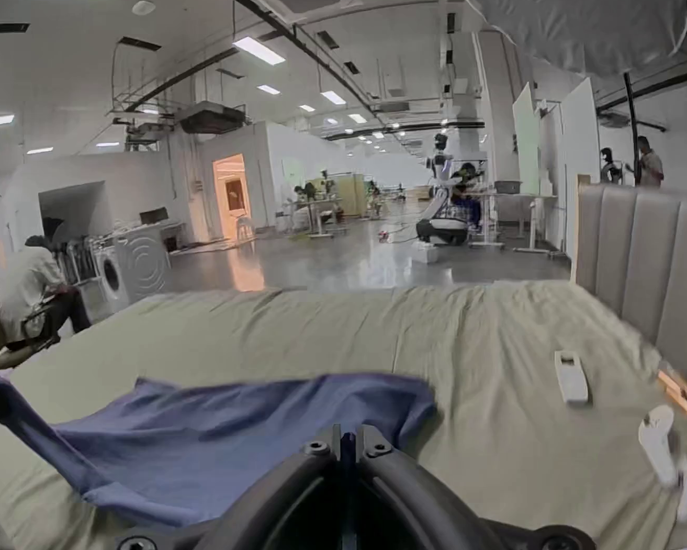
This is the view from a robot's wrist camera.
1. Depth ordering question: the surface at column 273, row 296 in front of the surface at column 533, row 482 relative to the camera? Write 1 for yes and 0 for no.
0
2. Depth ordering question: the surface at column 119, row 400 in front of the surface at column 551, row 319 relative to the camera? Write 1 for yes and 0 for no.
1
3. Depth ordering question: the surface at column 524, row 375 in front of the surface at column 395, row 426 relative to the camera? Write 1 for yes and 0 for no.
0
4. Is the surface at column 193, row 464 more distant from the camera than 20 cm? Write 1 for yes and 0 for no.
1
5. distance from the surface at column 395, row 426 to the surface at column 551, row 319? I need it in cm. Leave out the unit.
50.7
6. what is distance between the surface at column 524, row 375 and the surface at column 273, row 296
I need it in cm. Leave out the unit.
78.9
